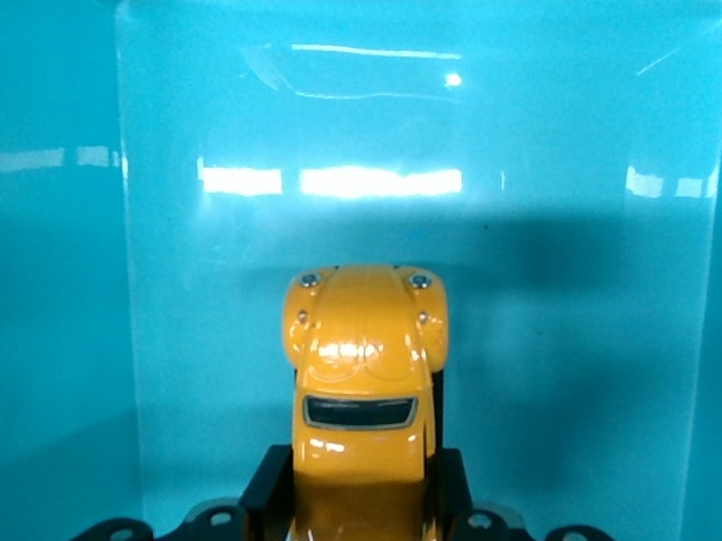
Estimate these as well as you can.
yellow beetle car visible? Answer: yes
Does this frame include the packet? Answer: no
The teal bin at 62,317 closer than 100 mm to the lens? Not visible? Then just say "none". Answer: no
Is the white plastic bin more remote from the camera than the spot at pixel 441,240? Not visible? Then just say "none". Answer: none
